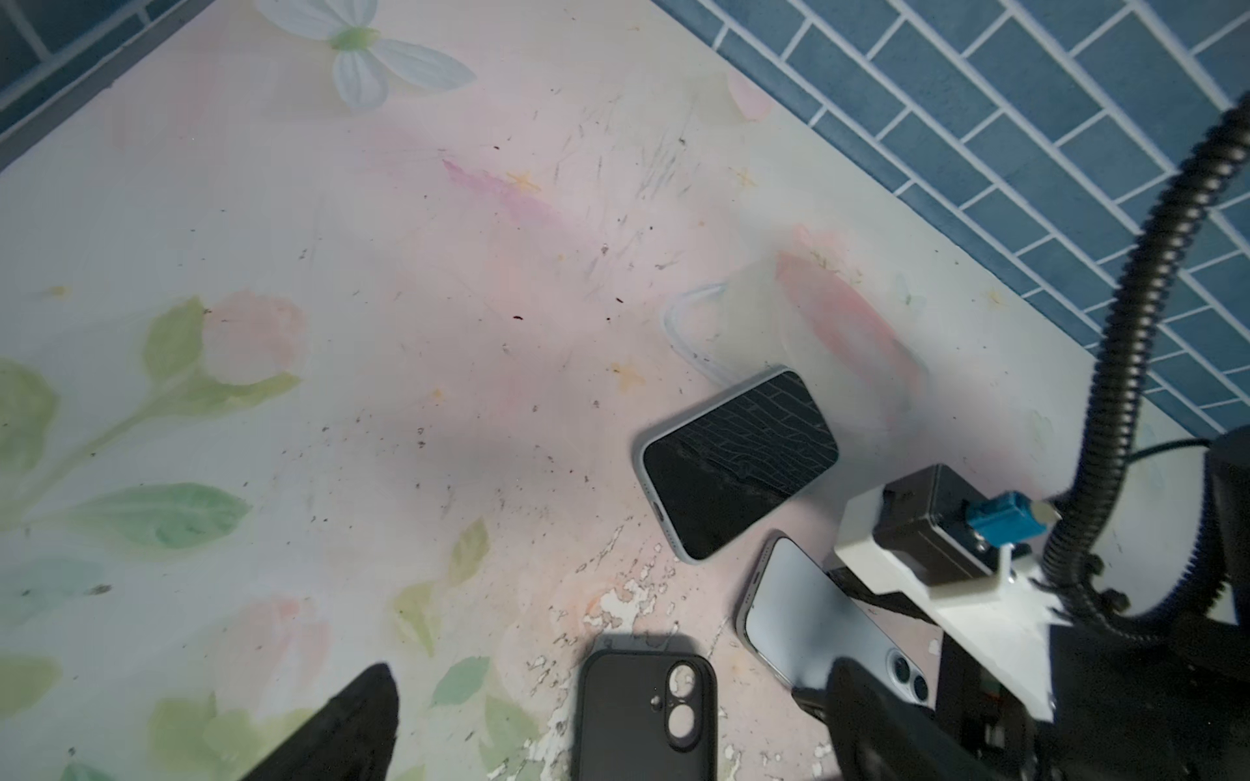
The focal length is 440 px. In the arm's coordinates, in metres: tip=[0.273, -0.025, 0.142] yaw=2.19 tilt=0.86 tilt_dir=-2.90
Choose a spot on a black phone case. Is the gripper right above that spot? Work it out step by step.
Black phone case: at (627, 750)
Spot straight below the gripper: (493, 627)
Error right in the image ≈ 0.066 m
Error up in the image ≈ -0.053 m
Image right, in the arm's axes = (cos(yaw), sin(yaw)) = (cos(2.19), sin(2.19)) = (-0.580, 0.814)
Image up, in the arm's axes = (-sin(yaw), cos(yaw)) = (-0.814, -0.580)
Move = error right × image right + error up × image up = 0.066 × (-0.580, 0.814) + (-0.053) × (-0.814, -0.580) = (0.005, 0.084) m
Goal = tip + move = (0.273, -0.025) + (0.005, 0.084) = (0.278, 0.059) m
Distance to move = √(0.005² + 0.084²) = 0.084 m
Lined up (within 0.02 m)? 0.084 ≥ 0.02, so no
